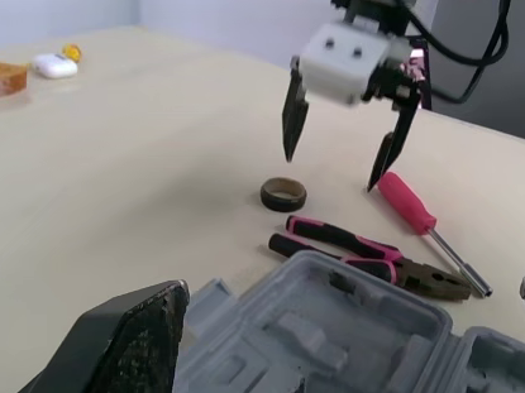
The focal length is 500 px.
Suppose the image is a map with north at the bottom. Is the tape roll north of the metal shaft?
Answer: no
If the robot shifts sideways to the camera's right, does it go away from or toward the metal shaft?
Answer: toward
With x increasing to the right across the image, is the x-coordinate of the metal shaft less than that of the tape roll?
Answer: no
A horizontal line sweeps up the photo from the bottom edge. Which of the tape roll or the metal shaft does it touch first?
Answer: the metal shaft
